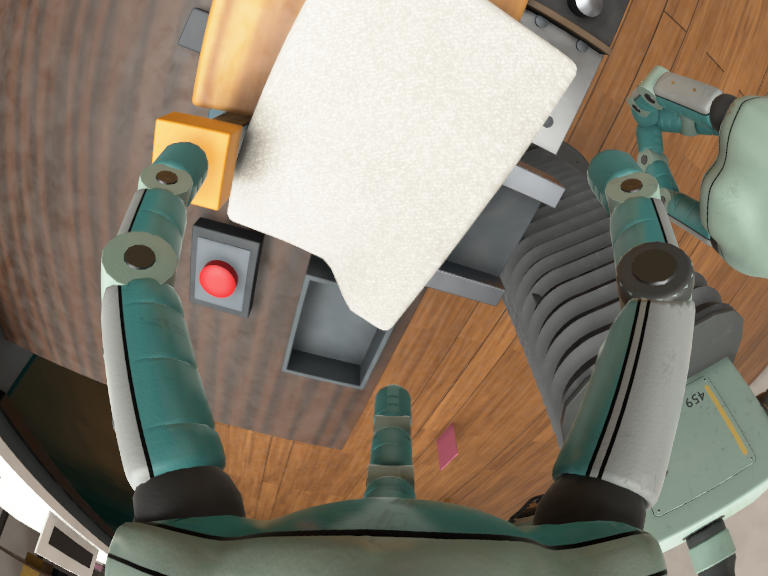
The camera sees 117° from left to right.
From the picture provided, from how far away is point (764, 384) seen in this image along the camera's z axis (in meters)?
2.121

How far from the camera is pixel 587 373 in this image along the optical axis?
0.408m

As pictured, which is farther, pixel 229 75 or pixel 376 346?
pixel 376 346

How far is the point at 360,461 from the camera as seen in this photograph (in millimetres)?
2373

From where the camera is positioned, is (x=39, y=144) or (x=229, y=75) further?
(x=39, y=144)

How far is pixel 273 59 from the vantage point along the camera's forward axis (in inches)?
12.02

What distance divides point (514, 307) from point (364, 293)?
386mm

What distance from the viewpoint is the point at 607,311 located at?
1.471 ft

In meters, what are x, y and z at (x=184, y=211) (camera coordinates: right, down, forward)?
(-0.054, -0.021, 0.090)

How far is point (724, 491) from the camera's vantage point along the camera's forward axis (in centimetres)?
27.4

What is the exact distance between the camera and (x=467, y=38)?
262 millimetres

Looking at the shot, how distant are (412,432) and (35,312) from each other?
2.019 metres

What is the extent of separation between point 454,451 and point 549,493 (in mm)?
2145

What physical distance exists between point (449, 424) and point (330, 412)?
1.570 m

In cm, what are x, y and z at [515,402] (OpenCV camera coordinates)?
(76.4, 66.5, 202.0)

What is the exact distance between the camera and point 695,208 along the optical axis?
0.151 meters

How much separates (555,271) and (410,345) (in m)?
1.209

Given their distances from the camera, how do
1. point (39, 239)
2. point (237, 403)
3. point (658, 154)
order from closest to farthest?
point (658, 154), point (39, 239), point (237, 403)

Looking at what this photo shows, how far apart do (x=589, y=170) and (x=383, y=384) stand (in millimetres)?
1852

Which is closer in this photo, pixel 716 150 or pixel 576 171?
pixel 576 171

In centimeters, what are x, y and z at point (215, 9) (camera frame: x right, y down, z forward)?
(-16.1, -26.7, 26.4)

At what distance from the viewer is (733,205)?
0.099 meters

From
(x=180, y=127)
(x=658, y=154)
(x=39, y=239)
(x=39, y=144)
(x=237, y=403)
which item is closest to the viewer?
(x=658, y=154)
